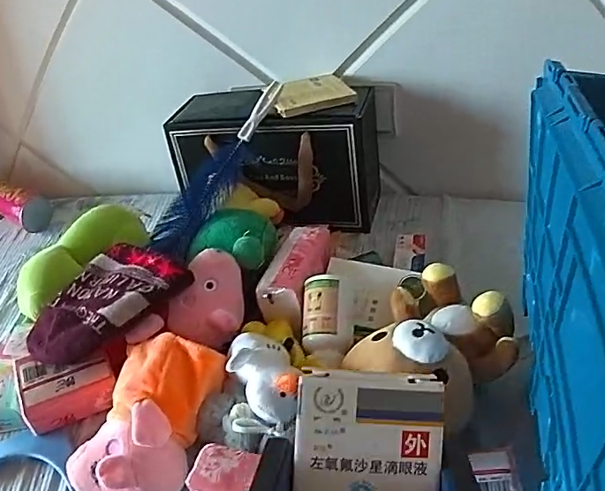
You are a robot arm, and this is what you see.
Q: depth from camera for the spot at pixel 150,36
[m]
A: I'd say 0.729 m.
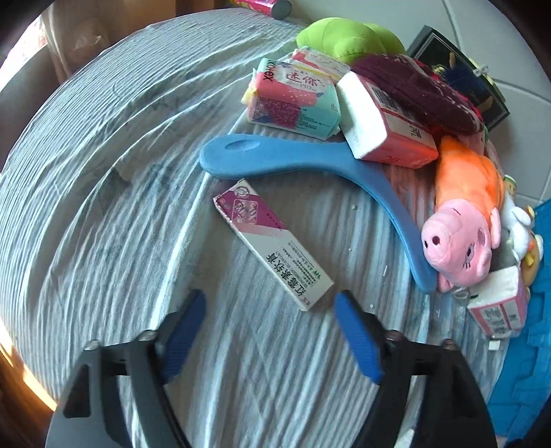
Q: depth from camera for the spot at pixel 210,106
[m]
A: I'd say 0.171 m.
